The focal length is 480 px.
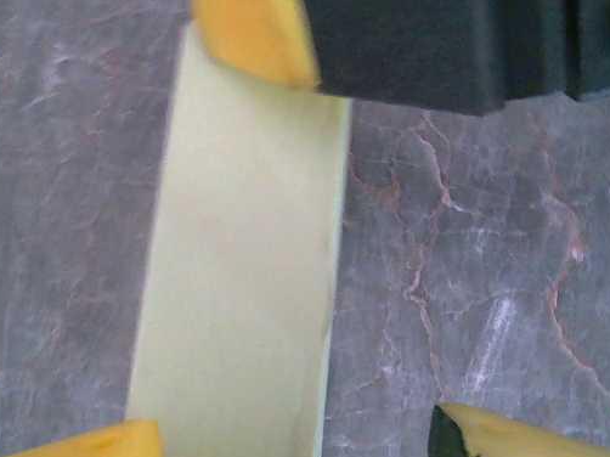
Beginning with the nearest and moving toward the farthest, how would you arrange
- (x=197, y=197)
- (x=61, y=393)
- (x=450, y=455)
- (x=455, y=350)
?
(x=450, y=455) → (x=197, y=197) → (x=61, y=393) → (x=455, y=350)

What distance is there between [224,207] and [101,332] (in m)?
0.124

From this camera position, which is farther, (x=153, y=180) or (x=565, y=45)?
(x=153, y=180)

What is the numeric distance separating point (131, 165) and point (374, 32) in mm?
155

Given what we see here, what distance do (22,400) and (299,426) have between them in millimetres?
148

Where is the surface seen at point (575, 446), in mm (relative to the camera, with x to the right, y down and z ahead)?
(41, 33, 72)

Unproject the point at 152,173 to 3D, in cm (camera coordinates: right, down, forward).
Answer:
(-6.8, -2.5, 21.3)

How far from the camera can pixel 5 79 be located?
0.706 ft

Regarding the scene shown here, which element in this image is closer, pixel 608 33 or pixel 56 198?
pixel 608 33

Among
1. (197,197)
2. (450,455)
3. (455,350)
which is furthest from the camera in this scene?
(455,350)

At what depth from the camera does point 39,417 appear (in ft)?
0.608

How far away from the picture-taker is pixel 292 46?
9.1 cm

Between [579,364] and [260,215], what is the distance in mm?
182

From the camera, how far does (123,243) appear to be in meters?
0.205

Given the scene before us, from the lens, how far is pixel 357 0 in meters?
0.085

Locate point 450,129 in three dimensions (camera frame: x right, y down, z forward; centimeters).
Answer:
(6.9, -4.7, 23.3)

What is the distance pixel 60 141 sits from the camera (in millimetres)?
212

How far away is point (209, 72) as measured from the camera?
113 millimetres

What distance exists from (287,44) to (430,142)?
15.2 cm

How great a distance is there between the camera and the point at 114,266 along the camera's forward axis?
0.663 feet

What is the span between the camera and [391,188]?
223mm

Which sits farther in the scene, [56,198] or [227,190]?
[56,198]

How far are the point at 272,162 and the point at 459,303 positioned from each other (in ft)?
0.459
